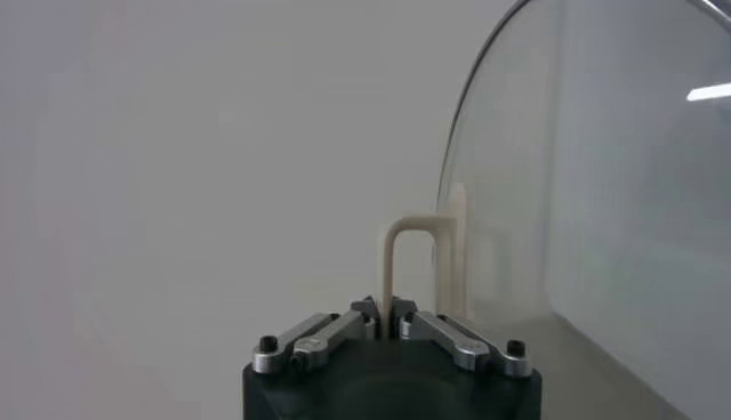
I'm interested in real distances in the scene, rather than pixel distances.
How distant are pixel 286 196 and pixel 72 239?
0.33 m

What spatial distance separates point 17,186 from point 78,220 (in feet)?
0.32

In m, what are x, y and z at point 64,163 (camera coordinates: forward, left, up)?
(0.544, 0.443, 0.070)

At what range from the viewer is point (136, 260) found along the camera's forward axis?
0.56m

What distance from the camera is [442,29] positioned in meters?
0.53

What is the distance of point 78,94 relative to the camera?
0.53 meters

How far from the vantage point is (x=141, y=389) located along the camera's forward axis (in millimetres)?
591

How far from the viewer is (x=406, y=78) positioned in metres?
0.53

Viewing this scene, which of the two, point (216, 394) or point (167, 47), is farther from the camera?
point (216, 394)

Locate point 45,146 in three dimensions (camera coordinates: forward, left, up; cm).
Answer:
(54.1, 46.8, 9.5)

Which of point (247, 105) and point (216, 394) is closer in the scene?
point (247, 105)

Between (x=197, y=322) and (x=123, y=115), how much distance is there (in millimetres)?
323

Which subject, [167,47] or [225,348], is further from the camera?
[225,348]

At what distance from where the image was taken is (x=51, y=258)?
0.56 meters

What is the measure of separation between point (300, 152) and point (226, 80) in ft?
0.48

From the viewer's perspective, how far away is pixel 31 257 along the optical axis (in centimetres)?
56.2

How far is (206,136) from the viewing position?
54.0 centimetres

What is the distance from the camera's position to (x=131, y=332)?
1.896 ft

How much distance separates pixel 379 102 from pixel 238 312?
1.242 ft

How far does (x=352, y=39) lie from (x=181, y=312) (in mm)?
478

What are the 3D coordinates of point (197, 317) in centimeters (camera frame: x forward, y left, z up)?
(57.4, 26.1, -16.3)
